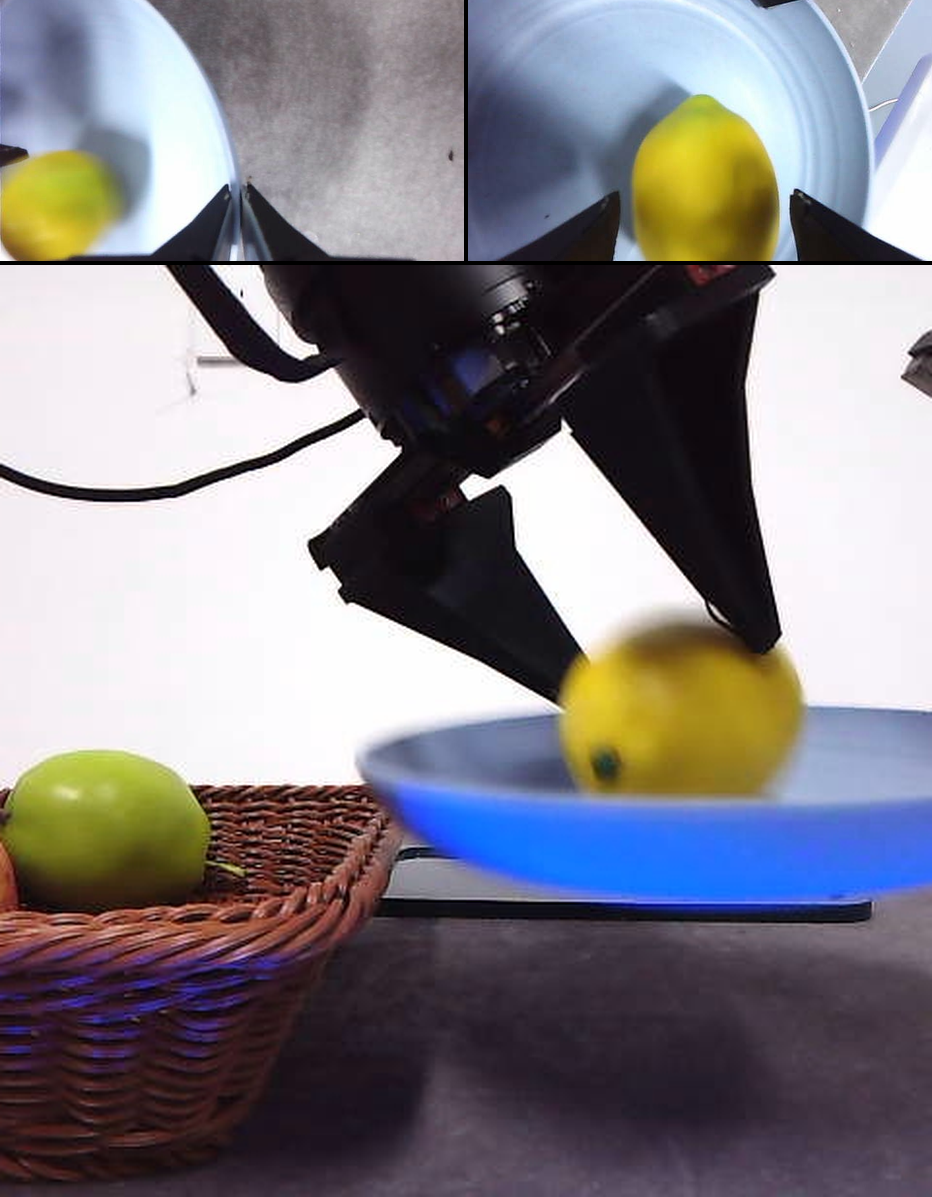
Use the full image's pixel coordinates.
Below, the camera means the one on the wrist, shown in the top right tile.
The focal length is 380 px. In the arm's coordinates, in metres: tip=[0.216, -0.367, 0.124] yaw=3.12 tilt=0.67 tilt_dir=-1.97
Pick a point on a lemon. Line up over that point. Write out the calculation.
Lemon: pixel (704, 196)
Going straight down, the gripper lands at: (705, 203)
Offset right in the image ~ 0.000 m
Offset up in the image ~ 0.003 m
Image right, in the arm's axes = (cos(yaw), sin(yaw)) = (cos(3.12), sin(3.12)) = (-1.000, 0.022)
Image up, in the arm's axes = (-sin(yaw), cos(yaw)) = (-0.022, -1.000)
Move = offset right * image right + offset up * image up = 0.000 * (-1.000, 0.022) + 0.003 * (-0.022, -1.000) = (0.000, -0.003) m
Target = tip + move = (0.216, -0.367) + (0.000, -0.003) = (0.216, -0.370) m
Length of the move = sqrt(0.000**2 + (-0.003)**2) = 0.003 m
Already lined up (within 0.02 m)? 0.003 < 0.02, so yes
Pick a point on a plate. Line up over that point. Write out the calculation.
Plate: pixel (531, 91)
Going straight down, the gripper lands at: (705, 203)
Offset right in the image ~ -0.069 m
Offset up in the image ~ 0.058 m
Image right, in the arm's axes = (cos(yaw), sin(yaw)) = (cos(3.12), sin(3.12)) = (-1.000, 0.022)
Image up, in the arm's axes = (-sin(yaw), cos(yaw)) = (-0.022, -1.000)
Move = offset right * image right + offset up * image up = -0.069 * (-1.000, 0.022) + 0.058 * (-0.022, -1.000) = (0.068, -0.060) m
Target = tip + move = (0.216, -0.367) + (0.068, -0.060) = (0.284, -0.427) m
Length of the move = sqrt(0.068**2 + (-0.060)**2) = 0.091 m
Already lined up (within 0.02 m)? 0.091 >= 0.02, so no
